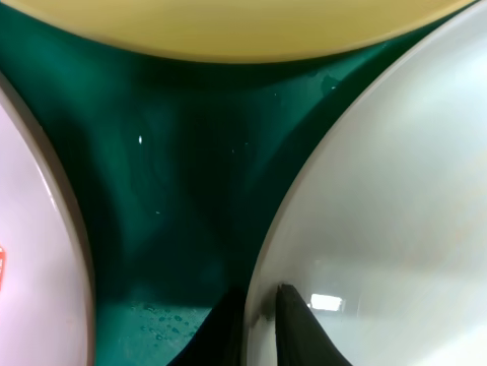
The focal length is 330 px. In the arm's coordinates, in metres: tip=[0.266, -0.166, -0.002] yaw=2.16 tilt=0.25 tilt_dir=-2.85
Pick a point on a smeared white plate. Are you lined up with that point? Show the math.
Smeared white plate: at (4, 202)
Where the gripper would land: (258, 300)
Offset right in the picture ~ -0.066 m
Offset up in the picture ~ 0.029 m
Picture right, in the arm's axes = (cos(yaw), sin(yaw)) = (cos(2.16), sin(2.16)) = (-0.556, 0.831)
Picture up, in the arm's axes = (-sin(yaw), cos(yaw)) = (-0.831, -0.556)
Move = offset right * picture right + offset up * picture up = -0.066 * (-0.556, 0.831) + 0.029 * (-0.831, -0.556) = (0.013, -0.071) m
Goal = tip + move = (0.266, -0.166) + (0.013, -0.071) = (0.279, -0.237) m
Length of the move = sqrt(0.013**2 + (-0.071)**2) = 0.072 m
Lined up (within 0.02 m)? 0.072 >= 0.02, so no
